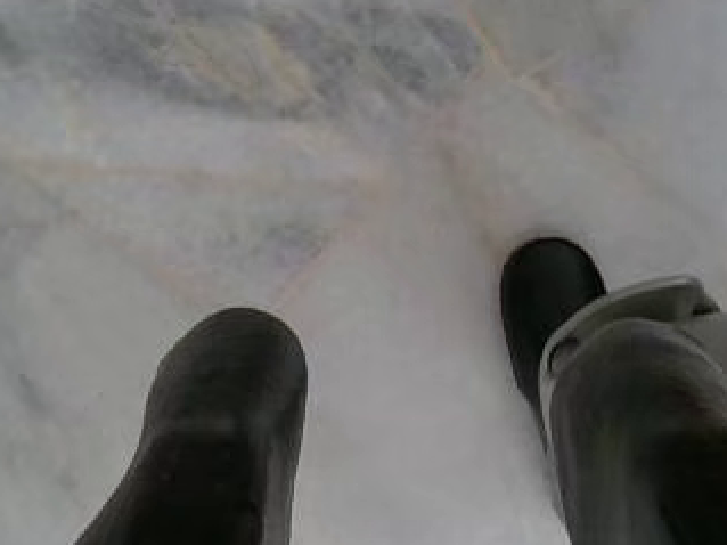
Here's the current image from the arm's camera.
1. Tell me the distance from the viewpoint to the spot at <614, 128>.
about 61.8 cm
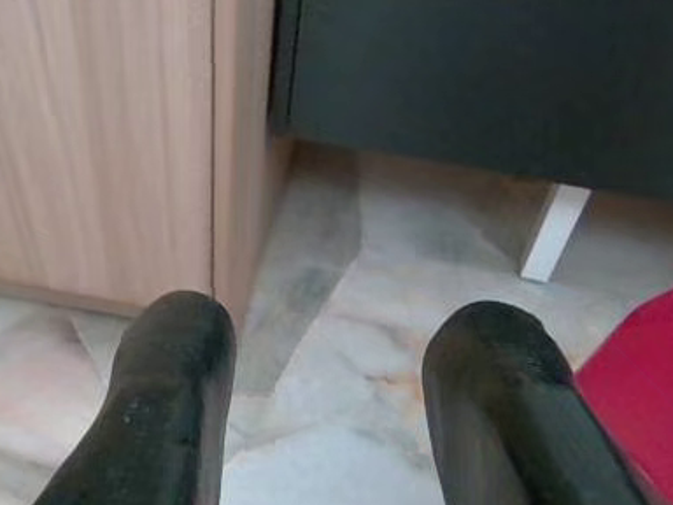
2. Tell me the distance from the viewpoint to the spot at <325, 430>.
about 78.2 cm
